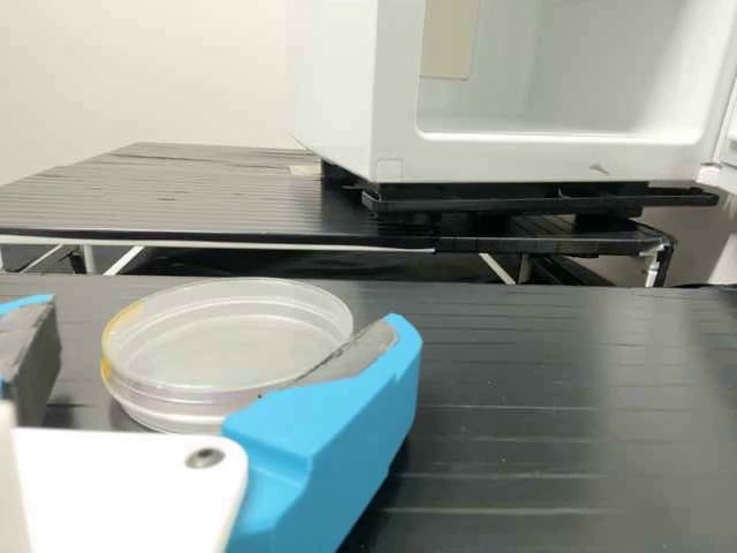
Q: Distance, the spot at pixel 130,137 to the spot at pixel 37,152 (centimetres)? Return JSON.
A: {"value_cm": 17.1}
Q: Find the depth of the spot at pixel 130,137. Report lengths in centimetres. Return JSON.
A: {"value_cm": 95.7}
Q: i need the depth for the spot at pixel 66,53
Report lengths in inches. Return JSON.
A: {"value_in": 35.5}
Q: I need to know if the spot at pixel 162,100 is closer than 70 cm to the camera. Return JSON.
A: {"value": false}
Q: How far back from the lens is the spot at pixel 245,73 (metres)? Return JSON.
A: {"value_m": 0.937}
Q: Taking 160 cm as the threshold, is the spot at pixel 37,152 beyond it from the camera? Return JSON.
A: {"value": false}
